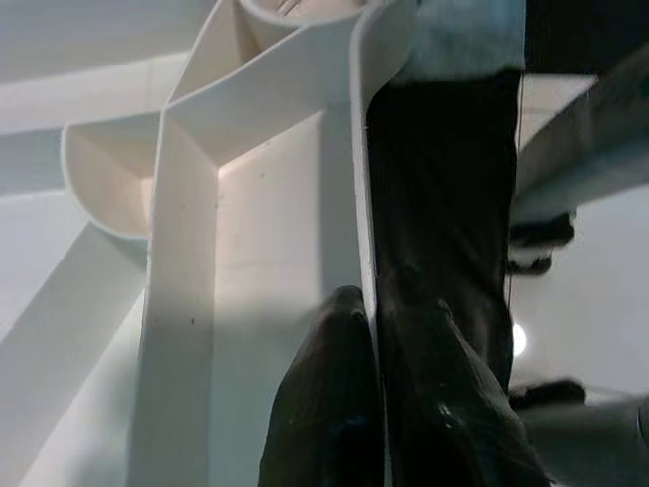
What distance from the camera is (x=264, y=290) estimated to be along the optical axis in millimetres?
132

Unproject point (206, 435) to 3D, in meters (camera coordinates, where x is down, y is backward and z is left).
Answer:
(0.056, -0.122, 0.037)

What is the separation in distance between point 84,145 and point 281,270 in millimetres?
86

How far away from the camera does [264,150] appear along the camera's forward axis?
5.97 inches

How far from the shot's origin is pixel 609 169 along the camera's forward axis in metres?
0.320

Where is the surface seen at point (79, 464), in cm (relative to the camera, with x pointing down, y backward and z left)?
(7.1, -13.4, 8.2)

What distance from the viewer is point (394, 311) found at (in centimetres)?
7.7

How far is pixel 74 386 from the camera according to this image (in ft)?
0.466

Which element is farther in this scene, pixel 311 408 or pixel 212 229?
pixel 212 229

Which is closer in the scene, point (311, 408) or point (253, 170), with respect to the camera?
point (311, 408)

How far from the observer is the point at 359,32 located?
10.9 centimetres

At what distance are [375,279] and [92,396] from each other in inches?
4.55

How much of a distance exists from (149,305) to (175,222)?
30 mm

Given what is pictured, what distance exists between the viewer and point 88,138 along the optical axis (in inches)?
5.78

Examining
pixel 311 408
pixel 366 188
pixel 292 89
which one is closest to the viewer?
pixel 311 408

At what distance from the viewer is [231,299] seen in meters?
0.136

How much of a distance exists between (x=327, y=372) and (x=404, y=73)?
11.1 cm

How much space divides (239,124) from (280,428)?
0.110 metres

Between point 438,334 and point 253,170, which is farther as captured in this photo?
point 253,170

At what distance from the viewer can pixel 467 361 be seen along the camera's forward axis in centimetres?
6.5

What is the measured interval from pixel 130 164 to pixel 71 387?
0.083 meters

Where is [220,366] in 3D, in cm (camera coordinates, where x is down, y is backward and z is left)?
(3.8, -12.8, 3.4)

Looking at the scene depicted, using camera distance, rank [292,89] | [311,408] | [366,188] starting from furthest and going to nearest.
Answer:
[292,89] → [366,188] → [311,408]
